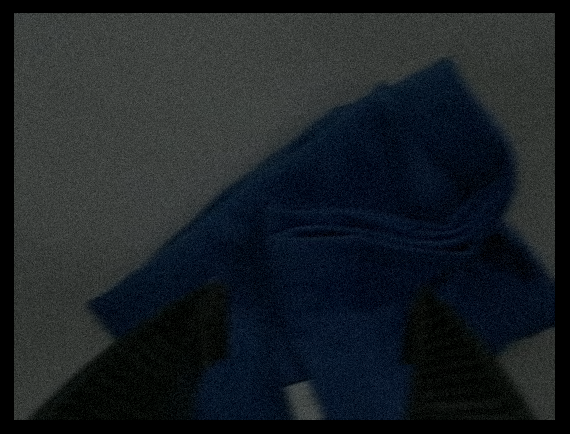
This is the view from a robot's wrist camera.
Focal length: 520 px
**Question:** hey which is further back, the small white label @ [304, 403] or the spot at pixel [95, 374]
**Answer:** small white label @ [304, 403]

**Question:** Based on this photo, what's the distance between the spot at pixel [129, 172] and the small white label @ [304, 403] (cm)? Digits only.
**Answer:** 12.8

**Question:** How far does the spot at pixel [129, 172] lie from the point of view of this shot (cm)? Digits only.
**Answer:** 23.3

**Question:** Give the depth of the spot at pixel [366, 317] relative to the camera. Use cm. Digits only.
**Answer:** 22.6

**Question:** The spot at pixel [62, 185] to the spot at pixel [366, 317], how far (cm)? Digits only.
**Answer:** 15.0

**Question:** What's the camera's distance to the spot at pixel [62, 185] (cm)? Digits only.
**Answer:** 23.6

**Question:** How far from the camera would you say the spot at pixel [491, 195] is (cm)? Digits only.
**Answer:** 21.4

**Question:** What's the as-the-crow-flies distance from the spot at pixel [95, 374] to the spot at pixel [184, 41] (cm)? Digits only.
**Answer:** 17.0

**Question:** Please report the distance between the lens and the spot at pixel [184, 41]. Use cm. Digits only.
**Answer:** 22.7

